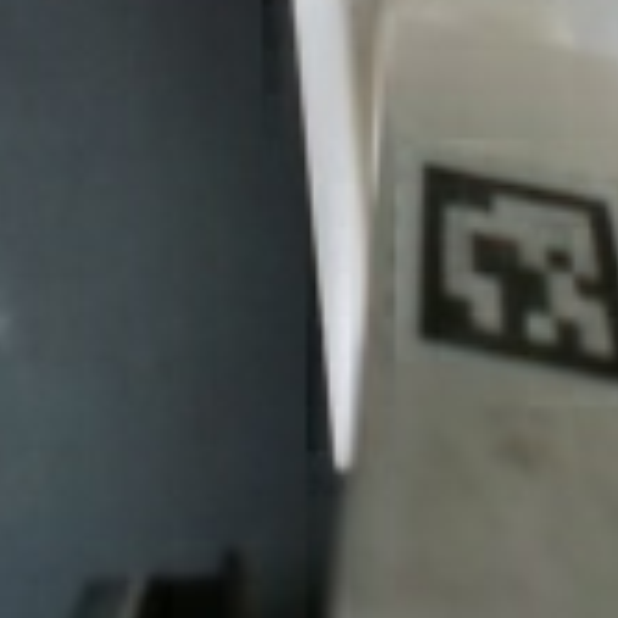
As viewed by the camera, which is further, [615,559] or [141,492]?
[141,492]

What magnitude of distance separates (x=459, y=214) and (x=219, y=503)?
0.102 meters

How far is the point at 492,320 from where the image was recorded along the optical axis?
0.251 feet

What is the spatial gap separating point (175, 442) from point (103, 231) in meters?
0.028

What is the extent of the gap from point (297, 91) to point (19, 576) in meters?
0.081

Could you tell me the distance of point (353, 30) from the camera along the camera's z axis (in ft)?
0.482

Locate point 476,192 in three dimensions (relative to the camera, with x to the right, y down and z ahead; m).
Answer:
(0.017, -0.007, 0.089)

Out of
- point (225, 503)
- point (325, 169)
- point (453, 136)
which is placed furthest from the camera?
point (225, 503)

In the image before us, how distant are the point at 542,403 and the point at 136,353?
0.370 feet

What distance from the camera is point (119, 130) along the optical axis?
159 millimetres

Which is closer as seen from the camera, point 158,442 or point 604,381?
point 604,381

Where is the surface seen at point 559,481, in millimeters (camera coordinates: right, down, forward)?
(19, 7, 67)

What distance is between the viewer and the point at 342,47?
0.398 feet

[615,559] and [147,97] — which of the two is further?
[147,97]

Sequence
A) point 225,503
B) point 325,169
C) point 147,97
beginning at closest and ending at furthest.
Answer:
point 325,169
point 147,97
point 225,503

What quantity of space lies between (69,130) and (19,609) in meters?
0.060

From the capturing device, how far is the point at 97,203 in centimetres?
16.3

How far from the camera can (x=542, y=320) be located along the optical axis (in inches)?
3.07

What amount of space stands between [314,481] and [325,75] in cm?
6.7

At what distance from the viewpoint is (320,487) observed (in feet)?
0.580

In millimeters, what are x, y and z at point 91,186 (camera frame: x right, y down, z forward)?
(-39, -13, 162)

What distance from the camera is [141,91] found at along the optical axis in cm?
15.7

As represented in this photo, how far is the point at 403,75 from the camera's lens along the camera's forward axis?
0.320ft
